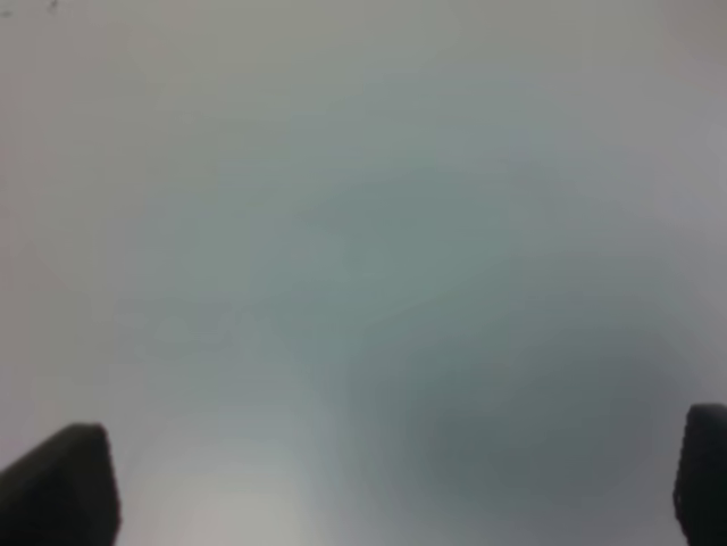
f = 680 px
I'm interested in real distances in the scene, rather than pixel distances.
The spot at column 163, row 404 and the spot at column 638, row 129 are 29 cm apart.
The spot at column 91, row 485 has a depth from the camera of 11 cm.
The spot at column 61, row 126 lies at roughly 38 cm from the camera.
